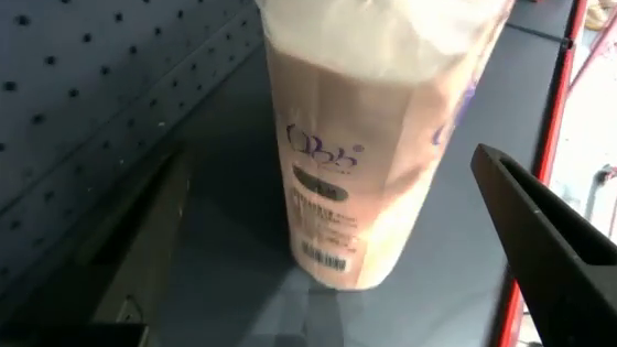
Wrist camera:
The image puts the point at (266,313) at a depth of 9.6 in.
The image puts the point at (538,128) at a depth of 12.5 in.
Checking the point at (344,119) against the point at (274,333), the farther from the camera turns out to be the point at (274,333).
